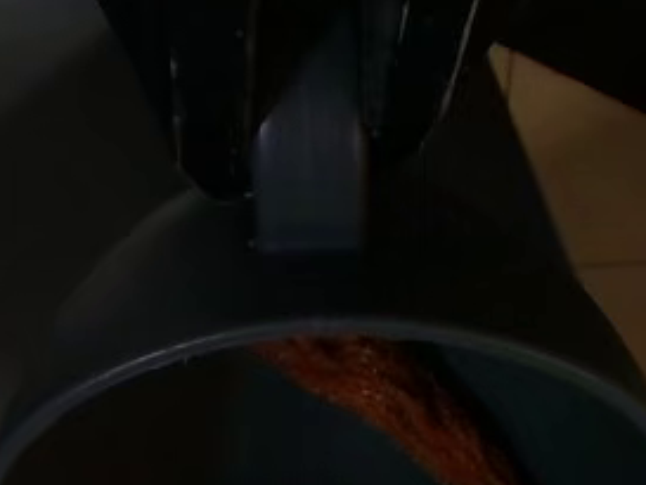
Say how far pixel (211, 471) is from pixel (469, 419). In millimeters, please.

52 millimeters.

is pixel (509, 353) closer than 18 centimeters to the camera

Yes.

